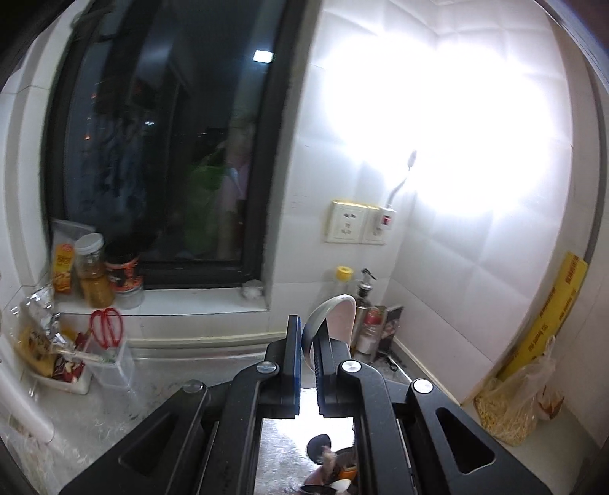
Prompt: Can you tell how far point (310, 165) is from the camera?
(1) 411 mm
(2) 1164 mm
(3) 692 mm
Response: 1

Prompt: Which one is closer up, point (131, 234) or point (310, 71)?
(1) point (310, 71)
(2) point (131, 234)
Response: 1

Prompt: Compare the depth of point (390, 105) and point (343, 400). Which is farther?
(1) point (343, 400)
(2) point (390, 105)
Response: 2

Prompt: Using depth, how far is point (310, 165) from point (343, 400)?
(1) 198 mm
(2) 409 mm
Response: 2

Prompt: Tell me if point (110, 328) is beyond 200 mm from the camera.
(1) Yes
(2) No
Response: 1

